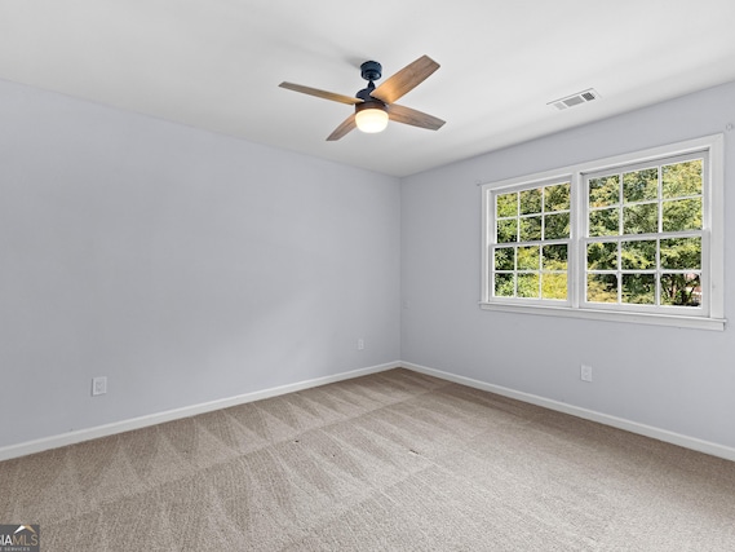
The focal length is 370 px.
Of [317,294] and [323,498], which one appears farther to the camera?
[317,294]

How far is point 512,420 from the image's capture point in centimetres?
318

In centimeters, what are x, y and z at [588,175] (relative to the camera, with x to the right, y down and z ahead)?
(197, -90, 330)

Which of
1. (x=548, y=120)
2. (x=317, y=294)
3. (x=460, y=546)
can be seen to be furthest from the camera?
(x=317, y=294)

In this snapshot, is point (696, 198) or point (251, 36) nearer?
point (251, 36)

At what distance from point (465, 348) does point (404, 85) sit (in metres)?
3.02

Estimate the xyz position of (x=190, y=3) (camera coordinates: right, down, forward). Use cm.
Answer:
(-86, -133, 183)

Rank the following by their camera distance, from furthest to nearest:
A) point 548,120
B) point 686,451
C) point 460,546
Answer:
point 548,120 > point 686,451 > point 460,546

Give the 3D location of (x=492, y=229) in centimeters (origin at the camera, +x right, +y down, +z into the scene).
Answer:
(138, -51, 407)

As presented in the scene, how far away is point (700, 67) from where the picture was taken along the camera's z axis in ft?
7.66

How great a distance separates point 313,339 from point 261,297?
78 centimetres

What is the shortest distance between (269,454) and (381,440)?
83 cm

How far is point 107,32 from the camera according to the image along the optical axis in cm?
206

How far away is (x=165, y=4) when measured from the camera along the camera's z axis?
1838mm

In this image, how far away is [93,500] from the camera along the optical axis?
6.79 ft

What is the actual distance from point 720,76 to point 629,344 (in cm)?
196

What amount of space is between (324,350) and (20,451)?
8.44 feet

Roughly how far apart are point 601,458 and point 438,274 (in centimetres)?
249

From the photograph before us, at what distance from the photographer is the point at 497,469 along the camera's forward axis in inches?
94.6

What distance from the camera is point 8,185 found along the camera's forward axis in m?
2.54

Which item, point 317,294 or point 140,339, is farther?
point 317,294

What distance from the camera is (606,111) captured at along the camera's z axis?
297 centimetres

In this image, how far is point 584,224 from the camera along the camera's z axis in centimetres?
334
